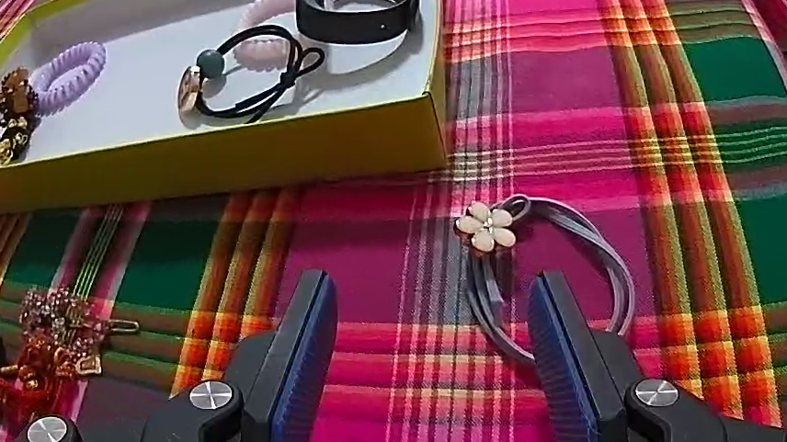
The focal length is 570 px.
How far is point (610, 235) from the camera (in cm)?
15.9
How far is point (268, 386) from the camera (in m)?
0.082
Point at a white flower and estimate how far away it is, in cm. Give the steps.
Pixel: (485, 226)
Edges: (468, 207), (508, 247)
Size in the image = √((508 − 468)² + (247 − 207)²) = 57 px
Actual size ≈ 1.6 cm
Distance = focal length × actual size ÷ size in the image = 570 × 1.6 ÷ 57 = 16.0 cm
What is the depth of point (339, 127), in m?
0.172
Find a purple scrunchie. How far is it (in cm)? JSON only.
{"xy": [66, 77], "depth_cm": 28.5}
